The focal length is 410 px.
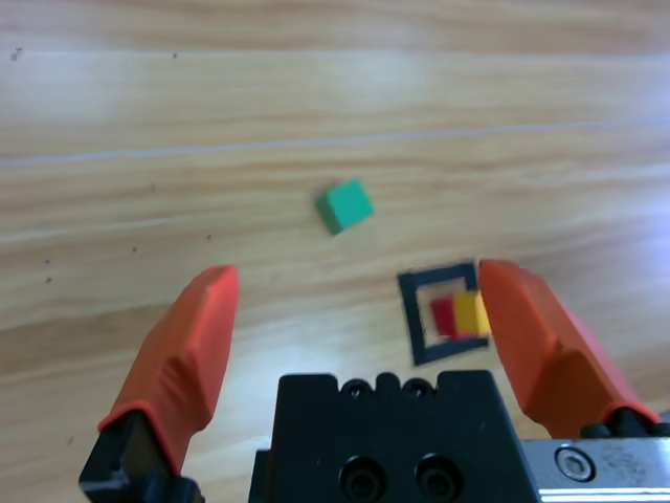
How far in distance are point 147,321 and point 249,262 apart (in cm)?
10.7

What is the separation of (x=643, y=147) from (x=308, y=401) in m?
0.711

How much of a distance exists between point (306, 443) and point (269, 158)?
0.384 metres

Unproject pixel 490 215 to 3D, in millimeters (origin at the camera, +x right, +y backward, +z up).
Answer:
(189, -496, 48)

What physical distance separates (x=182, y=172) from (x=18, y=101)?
0.495ft

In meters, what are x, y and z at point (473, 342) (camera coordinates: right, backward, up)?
(0.159, -0.467, -0.099)

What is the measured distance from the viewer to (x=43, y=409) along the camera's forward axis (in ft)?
1.110

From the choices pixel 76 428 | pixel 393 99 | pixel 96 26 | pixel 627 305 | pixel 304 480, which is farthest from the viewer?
pixel 627 305

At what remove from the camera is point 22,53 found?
0.370 metres

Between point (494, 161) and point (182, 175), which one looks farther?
point (494, 161)

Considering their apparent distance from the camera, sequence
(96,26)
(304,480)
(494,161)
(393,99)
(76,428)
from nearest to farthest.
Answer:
(304,480), (76,428), (96,26), (393,99), (494,161)

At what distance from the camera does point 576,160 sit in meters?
0.549

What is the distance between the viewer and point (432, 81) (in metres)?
0.497

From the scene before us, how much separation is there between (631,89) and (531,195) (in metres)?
0.265

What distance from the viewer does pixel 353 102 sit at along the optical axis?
0.461 meters

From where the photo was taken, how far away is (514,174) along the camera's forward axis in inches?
20.27

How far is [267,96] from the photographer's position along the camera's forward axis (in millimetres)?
432

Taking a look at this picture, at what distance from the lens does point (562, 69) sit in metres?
0.563

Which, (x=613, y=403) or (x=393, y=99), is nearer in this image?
(x=613, y=403)

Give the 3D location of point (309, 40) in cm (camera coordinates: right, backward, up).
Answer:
(-2.7, -45.6, 23.9)

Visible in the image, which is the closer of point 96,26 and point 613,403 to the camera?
point 613,403

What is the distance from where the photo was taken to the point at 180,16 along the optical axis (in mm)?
417

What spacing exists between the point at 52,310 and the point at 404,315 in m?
0.332
